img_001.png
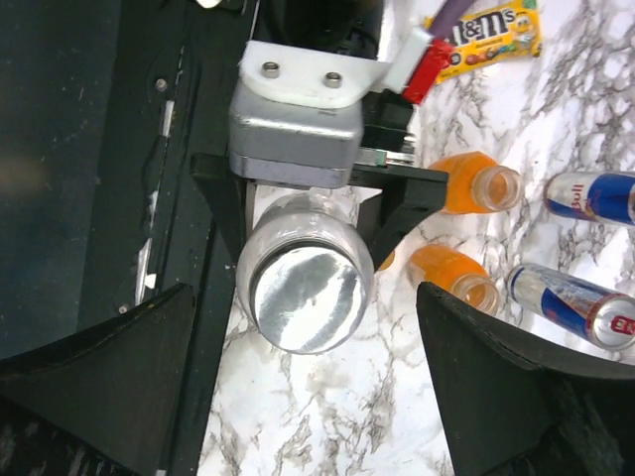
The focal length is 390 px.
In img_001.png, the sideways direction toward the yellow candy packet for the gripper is right.
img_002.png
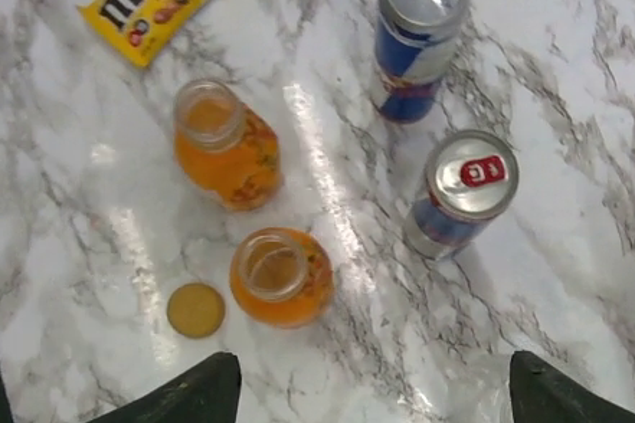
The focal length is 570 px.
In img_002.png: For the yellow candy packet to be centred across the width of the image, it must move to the right.
